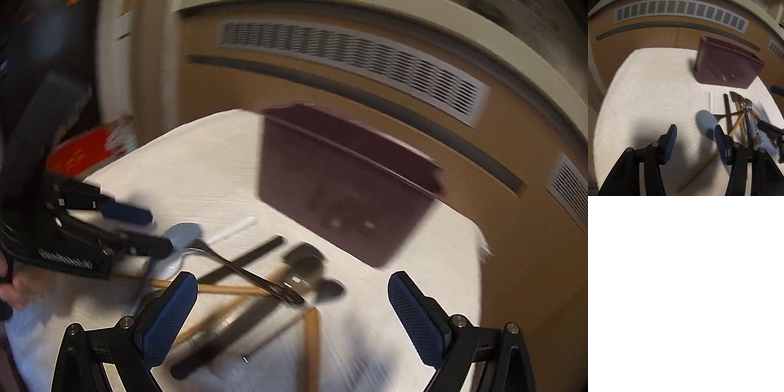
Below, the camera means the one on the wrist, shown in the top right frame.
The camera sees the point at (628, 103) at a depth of 14.9 cm.
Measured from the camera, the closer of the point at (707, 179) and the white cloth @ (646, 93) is the point at (707, 179).
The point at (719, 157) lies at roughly 11.3 cm from the camera.
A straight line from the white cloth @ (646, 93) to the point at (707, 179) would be 18.0 cm long.
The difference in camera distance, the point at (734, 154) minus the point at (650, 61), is -18.7 cm.
